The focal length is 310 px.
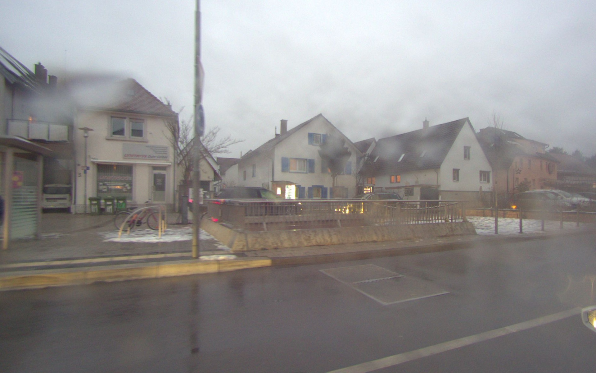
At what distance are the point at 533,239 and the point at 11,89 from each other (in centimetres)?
2629

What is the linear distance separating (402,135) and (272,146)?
2257 centimetres

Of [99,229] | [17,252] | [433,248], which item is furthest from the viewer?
[99,229]

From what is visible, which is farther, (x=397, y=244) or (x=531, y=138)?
(x=531, y=138)

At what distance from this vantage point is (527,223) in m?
13.3

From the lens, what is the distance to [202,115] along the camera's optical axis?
6152mm

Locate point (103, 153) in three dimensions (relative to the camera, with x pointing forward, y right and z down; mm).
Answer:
(19212, -12342, -2135)

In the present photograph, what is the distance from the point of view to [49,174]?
22812 millimetres

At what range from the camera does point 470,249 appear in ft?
24.9

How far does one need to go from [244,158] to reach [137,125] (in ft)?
39.3

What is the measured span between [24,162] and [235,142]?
52.2 feet

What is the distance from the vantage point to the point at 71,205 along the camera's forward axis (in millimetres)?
18401

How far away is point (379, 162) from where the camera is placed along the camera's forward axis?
133 ft

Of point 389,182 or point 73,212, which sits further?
point 389,182

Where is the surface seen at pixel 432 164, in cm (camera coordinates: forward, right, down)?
(3189, 1382, -245)

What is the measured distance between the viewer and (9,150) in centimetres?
770

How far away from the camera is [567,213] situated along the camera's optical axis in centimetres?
1488

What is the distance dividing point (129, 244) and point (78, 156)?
1503 centimetres

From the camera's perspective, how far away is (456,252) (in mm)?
7451

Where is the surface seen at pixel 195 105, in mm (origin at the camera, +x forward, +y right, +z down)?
(5768, -1982, -1500)

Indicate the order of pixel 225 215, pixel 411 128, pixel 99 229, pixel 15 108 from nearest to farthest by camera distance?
pixel 225 215, pixel 99 229, pixel 15 108, pixel 411 128

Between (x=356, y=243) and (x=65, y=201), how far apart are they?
20068 millimetres

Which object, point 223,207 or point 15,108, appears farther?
point 15,108
